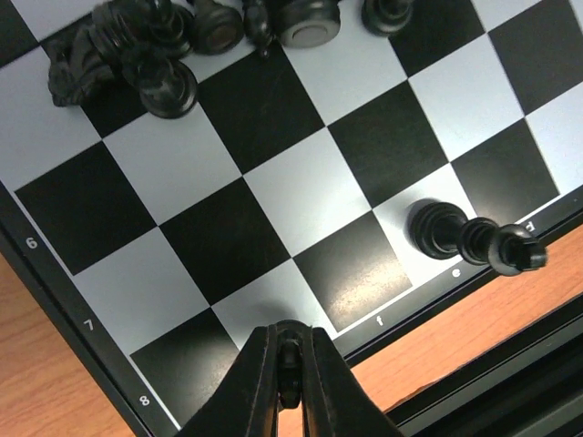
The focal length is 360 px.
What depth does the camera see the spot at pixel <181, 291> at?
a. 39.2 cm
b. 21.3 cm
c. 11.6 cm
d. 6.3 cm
c
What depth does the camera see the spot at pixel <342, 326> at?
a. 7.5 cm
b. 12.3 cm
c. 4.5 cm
b
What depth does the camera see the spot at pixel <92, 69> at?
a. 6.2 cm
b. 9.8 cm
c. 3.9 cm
b
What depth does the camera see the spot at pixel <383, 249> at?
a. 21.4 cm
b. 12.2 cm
b
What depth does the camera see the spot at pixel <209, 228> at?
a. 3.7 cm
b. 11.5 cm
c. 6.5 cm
b
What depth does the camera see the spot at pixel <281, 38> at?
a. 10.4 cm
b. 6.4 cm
a
